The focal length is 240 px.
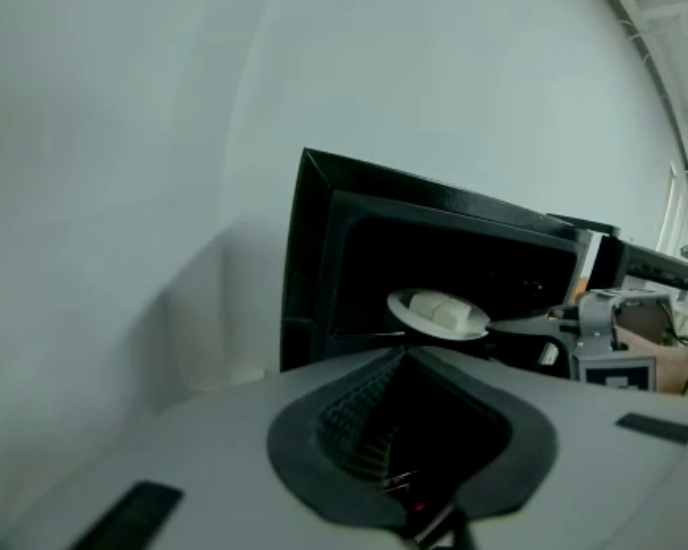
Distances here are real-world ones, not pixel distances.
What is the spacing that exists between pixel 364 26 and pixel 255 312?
818 millimetres

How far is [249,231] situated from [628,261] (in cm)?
72.0

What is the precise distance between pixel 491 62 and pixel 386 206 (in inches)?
31.88

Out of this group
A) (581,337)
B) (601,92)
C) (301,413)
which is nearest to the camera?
(301,413)

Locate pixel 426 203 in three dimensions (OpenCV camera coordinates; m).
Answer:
(0.054, -0.048, 0.147)

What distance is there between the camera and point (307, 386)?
8.5 centimetres

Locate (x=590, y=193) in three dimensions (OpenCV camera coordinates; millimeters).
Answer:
(1159, -353, 706)

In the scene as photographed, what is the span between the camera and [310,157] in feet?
0.414

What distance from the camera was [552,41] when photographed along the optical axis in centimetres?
42.3

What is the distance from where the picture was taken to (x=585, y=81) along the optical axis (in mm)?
484

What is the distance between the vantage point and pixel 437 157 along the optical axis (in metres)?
0.575

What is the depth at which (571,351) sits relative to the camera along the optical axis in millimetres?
127

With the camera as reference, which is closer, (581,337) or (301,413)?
(301,413)

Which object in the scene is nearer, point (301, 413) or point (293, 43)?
point (301, 413)

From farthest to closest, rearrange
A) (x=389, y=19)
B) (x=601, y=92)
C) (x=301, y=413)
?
1. (x=601, y=92)
2. (x=389, y=19)
3. (x=301, y=413)

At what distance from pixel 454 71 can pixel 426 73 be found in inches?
3.94

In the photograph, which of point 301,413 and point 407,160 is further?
point 407,160

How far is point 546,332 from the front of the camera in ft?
0.572

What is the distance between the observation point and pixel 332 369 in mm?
97

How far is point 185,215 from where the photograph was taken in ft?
1.755

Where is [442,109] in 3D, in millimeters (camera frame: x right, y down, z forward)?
(253, -458, 521)

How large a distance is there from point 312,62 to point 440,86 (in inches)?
13.92

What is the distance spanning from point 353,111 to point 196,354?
777mm
